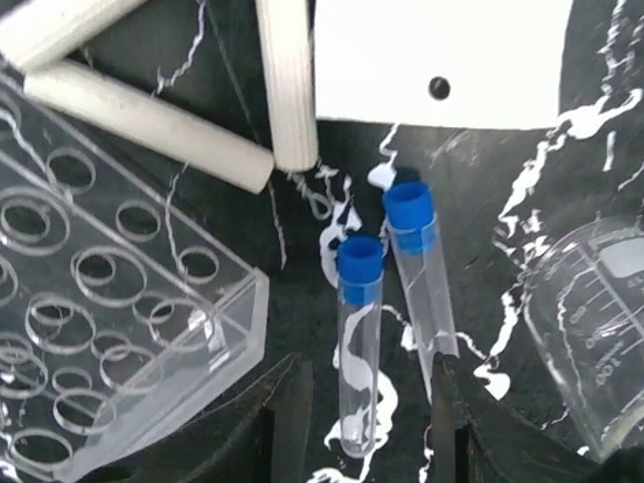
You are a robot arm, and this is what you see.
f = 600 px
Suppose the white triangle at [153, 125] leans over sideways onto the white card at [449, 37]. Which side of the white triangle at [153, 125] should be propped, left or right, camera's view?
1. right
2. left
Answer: 1.
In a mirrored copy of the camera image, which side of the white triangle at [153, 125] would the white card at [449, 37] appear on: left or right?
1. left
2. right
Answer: 1.
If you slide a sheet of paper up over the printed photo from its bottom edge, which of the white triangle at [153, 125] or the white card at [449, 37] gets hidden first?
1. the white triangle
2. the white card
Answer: 1.
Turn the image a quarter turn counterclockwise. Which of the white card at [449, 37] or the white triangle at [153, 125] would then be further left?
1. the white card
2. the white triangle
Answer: 1.
